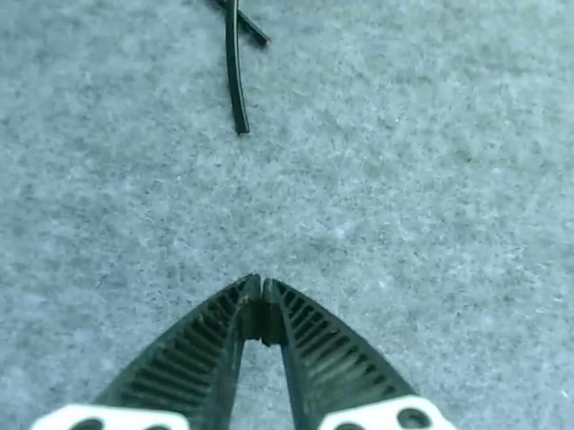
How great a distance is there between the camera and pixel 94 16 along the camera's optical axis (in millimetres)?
143

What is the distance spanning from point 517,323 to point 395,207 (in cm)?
5.7

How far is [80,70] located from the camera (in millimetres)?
140

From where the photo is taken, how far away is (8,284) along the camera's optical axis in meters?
0.13

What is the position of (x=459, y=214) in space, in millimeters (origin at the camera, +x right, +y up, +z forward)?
(57, 0, 143)

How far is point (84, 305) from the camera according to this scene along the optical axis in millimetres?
129

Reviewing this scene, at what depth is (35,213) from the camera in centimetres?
13.2

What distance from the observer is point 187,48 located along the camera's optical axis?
144 millimetres

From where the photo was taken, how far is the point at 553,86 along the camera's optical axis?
0.500 feet

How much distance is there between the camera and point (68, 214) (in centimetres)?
13.3

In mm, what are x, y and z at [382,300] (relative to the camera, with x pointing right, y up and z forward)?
(28, -29, 136)

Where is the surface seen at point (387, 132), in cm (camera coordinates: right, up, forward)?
(3.2, 3.0, 14.5)

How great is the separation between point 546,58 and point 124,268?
17.1 cm

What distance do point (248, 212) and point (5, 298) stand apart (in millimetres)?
81

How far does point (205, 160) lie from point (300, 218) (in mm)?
38

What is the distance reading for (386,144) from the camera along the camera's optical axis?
0.472 ft

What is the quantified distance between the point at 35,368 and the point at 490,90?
0.592ft

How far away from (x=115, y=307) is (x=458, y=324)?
0.371 ft
